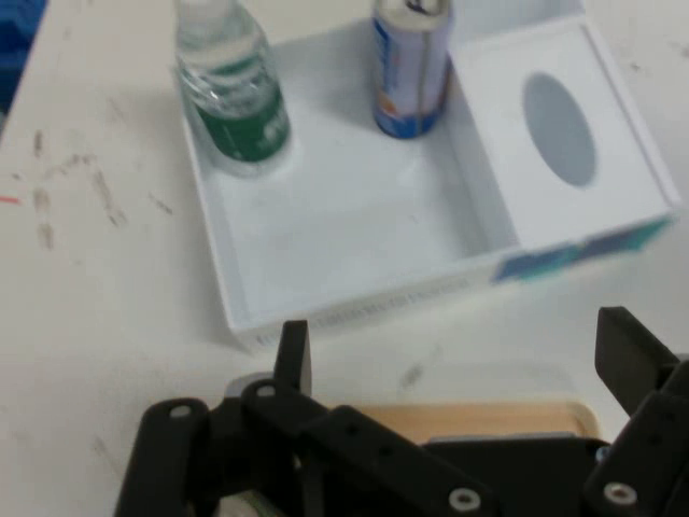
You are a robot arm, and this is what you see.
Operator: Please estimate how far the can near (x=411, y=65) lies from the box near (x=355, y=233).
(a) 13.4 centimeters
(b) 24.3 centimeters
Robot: a
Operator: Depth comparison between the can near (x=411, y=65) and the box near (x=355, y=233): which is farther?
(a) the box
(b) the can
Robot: a
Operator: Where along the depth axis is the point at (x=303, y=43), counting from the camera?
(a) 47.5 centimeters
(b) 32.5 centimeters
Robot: a
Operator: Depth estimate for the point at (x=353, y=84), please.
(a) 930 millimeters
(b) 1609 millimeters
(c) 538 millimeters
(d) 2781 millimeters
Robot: c
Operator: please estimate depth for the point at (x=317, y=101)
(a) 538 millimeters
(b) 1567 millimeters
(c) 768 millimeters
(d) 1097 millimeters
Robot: a
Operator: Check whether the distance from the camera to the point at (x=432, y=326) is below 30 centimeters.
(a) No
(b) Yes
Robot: a
